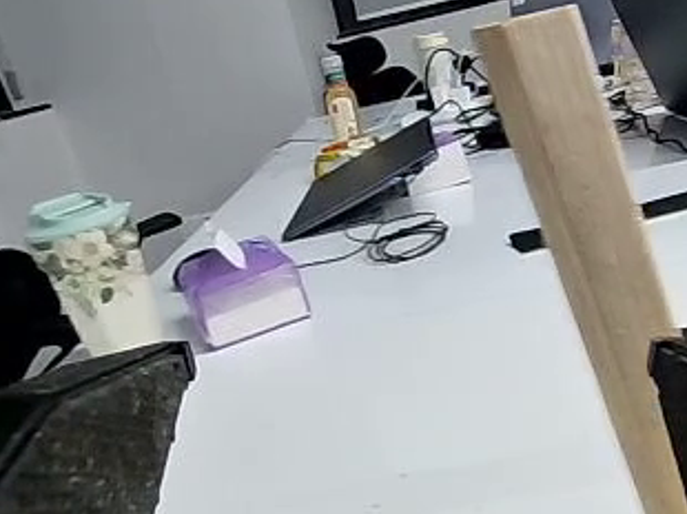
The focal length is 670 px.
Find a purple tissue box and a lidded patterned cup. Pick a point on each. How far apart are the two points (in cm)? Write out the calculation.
Purple tissue box: at (236, 289), depth ≈ 57.6 cm
Lidded patterned cup: at (96, 271), depth ≈ 53.4 cm
Difference across the image ≈ 10.1 cm
Depth difference = 57.6 - 53.4 = 4.2 cm
Total distance = sqrt(difference across the image^2 + depth difference^2) = sqrt(10.1^2 + 4.2^2) = 10.9 cm
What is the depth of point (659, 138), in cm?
92.8
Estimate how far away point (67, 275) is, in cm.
52.8
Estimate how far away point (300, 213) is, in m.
0.91
